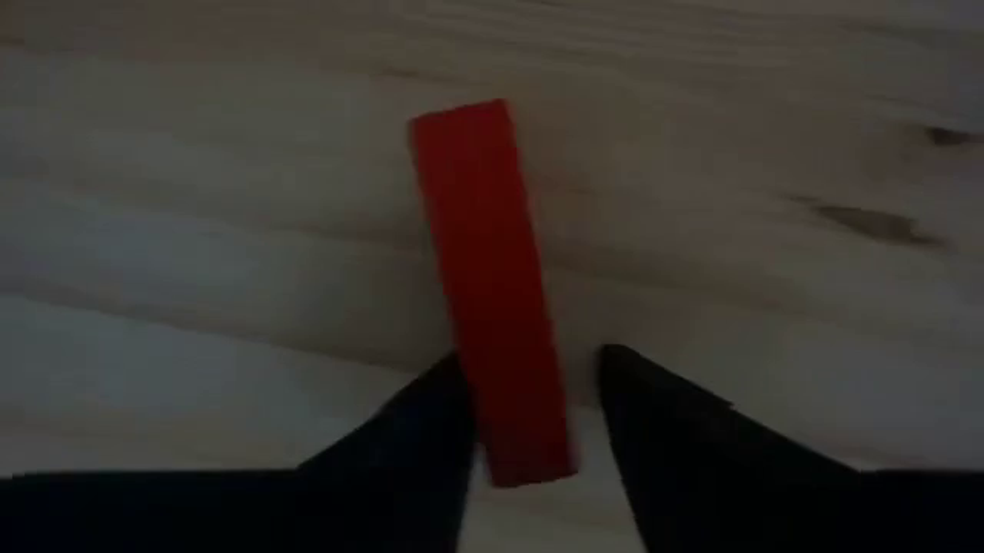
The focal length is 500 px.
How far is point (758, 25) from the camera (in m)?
0.088
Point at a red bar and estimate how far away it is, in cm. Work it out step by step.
Location: (469, 175)
Edges: (457, 109), (530, 483)
Apparent span = √((530 − 457)² + (483 − 109)²) = 381 px
True span ≈ 5.8 cm
Depth = focal length × true span / apparent span = 500 × 5.8 / 381 = 7.6 cm
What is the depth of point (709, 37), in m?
0.089
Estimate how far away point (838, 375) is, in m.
0.101
